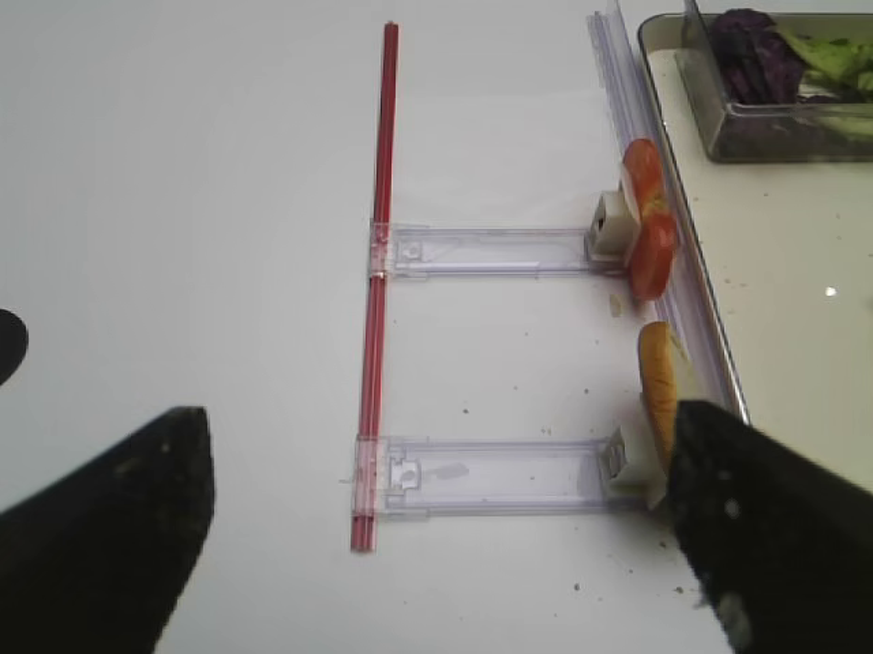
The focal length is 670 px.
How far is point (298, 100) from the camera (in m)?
0.484
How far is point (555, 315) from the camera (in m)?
0.384
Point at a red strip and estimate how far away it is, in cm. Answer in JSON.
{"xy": [374, 337], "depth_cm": 37.7}
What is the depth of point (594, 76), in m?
0.496
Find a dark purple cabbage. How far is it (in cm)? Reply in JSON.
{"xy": [761, 71], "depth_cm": 45.9}
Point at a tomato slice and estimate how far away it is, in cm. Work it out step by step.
Location: (649, 265)
Opposite edges: (641, 298), (664, 212)
Size in pixels = sqrt((664 - 641)**2 + (298 - 212)**2) = 89 px
True size ~ 4.8 cm
Depth = focal length * true size / size in pixels = 670 * 4.8 / 89 = 36.1 cm
